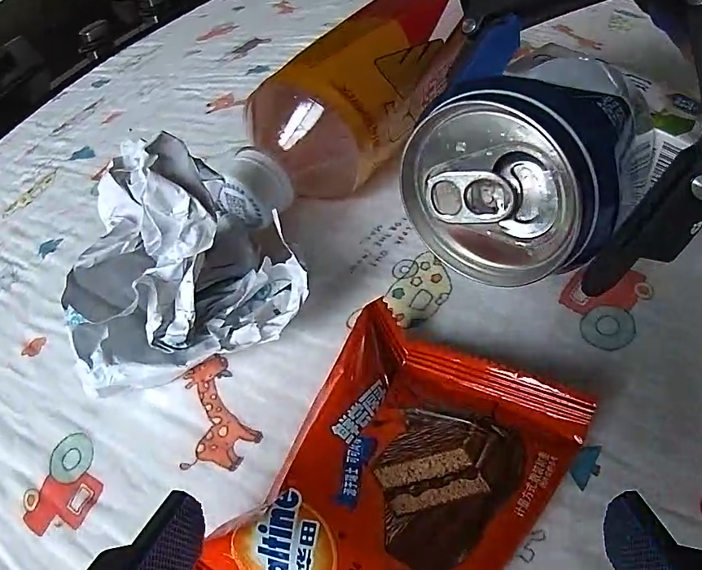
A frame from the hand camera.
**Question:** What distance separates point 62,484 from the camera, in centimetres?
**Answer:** 16.2 cm

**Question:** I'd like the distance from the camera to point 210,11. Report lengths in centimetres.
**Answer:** 51.0 cm

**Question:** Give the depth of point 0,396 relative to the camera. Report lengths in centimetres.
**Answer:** 19.5 cm

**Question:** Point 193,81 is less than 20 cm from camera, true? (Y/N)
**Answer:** N

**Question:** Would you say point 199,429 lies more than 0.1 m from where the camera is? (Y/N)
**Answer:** Y

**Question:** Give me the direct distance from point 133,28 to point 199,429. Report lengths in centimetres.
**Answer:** 73.7 cm

